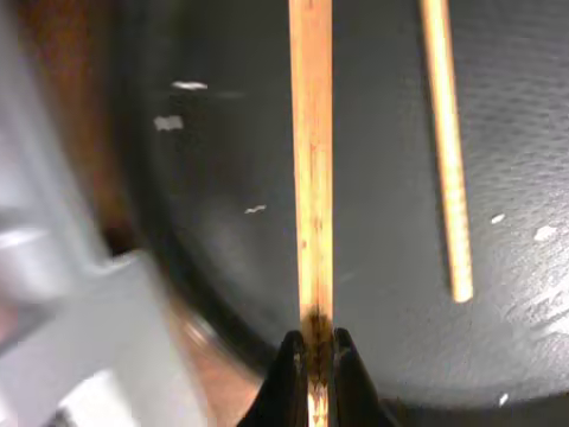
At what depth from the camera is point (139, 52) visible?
7.24 inches

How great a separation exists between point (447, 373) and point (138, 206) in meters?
0.19

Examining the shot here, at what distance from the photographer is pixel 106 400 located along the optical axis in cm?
18.4

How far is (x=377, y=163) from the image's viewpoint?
0.607 ft

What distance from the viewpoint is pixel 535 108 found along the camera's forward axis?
0.17m

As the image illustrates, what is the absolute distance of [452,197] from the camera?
7.14 inches

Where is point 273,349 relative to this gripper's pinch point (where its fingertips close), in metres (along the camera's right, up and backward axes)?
(-0.015, -0.046, -0.132)

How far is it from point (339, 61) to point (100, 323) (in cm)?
16.4

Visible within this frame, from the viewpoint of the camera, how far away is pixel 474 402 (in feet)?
0.72

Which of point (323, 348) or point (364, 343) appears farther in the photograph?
point (364, 343)

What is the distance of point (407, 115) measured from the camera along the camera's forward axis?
17.6 centimetres

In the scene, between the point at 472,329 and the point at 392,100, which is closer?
the point at 392,100

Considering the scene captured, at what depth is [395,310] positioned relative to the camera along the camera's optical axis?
20.8 centimetres

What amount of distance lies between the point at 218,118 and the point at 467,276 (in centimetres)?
15.1

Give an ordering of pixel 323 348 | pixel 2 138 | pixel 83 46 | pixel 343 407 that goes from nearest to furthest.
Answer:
pixel 343 407
pixel 323 348
pixel 2 138
pixel 83 46

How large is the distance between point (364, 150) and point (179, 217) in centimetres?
10.3

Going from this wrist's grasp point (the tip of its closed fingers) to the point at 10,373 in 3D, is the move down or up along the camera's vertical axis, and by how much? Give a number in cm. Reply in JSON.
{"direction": "down", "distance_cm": 2.3}

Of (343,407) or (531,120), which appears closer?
(343,407)

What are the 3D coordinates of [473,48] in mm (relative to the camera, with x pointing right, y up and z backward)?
(84, 73, -163)

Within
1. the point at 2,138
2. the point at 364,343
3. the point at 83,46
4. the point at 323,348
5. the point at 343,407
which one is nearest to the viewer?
the point at 343,407

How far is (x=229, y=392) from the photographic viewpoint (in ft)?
0.81

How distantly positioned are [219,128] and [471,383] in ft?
0.66

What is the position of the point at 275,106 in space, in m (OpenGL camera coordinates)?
(-0.004, 0.051, -0.185)

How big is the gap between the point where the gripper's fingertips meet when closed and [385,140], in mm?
118

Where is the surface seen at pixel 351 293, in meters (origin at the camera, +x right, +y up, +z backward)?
(0.037, -0.044, -0.209)

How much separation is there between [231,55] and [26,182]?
3.98 inches

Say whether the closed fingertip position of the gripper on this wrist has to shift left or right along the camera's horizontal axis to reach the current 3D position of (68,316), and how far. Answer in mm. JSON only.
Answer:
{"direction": "left", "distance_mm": 100}
